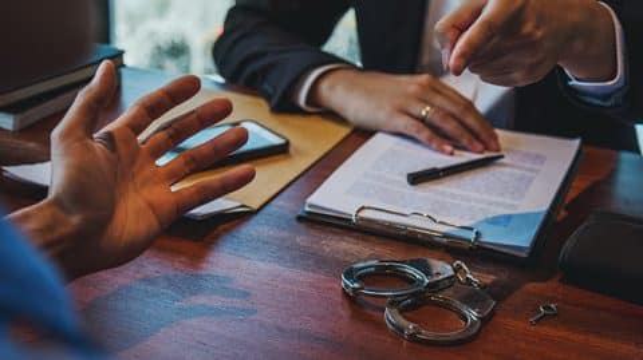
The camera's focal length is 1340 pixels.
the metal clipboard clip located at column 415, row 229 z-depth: 48.2 inches
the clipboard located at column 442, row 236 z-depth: 47.9 inches
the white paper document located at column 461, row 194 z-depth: 51.4 inches
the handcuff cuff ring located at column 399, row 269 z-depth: 45.6 inches
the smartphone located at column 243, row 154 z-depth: 53.9 inches
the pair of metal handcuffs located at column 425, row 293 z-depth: 44.2 inches
